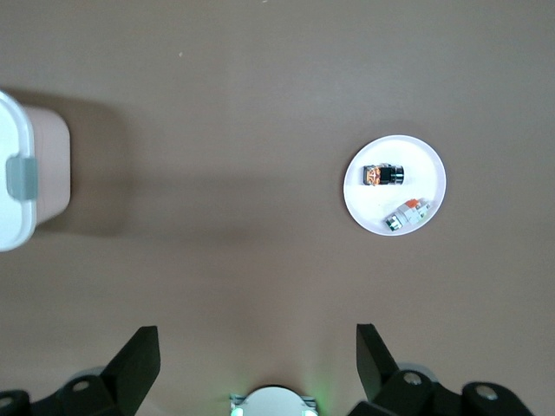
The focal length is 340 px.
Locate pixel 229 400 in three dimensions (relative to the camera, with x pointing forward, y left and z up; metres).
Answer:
(0.751, 0.114, -0.432)

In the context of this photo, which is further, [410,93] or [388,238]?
[388,238]

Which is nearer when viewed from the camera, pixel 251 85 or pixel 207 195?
pixel 251 85

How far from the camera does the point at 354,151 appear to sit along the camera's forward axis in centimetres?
61.3

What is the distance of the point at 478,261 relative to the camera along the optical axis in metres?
0.655

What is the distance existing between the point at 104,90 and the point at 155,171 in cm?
16.7

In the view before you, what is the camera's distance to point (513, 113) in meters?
0.589

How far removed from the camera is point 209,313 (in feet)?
2.291

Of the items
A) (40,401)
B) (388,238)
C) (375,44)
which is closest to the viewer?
(40,401)

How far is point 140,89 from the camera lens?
1.958 feet

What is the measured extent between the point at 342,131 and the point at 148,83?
35.7cm

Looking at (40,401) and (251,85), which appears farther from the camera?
(251,85)

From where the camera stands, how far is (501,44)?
1.847 feet

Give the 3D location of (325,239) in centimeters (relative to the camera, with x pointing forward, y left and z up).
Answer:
(65.3, -8.9, -5.9)

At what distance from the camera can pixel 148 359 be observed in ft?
0.450

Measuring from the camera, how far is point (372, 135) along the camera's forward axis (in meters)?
0.605

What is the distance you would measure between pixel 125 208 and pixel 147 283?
162 mm

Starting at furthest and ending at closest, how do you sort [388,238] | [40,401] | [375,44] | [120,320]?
[120,320] > [388,238] > [375,44] > [40,401]

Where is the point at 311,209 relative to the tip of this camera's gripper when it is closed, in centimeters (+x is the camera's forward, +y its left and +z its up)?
(47.6, -7.2, 6.0)

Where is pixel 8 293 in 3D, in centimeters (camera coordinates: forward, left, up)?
(70.1, 57.2, -17.7)

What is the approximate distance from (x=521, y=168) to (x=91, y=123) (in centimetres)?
79.5

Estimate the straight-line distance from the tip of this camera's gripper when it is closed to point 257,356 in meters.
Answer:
0.614

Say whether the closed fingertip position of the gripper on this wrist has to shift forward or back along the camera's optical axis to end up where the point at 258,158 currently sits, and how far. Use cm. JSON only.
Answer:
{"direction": "forward", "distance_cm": 45.6}

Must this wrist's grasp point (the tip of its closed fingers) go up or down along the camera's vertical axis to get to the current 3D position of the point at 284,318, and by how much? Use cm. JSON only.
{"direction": "down", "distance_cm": 16.7}

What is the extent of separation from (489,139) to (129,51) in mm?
658

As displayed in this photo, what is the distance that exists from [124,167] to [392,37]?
53.3 centimetres

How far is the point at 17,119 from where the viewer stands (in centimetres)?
46.6
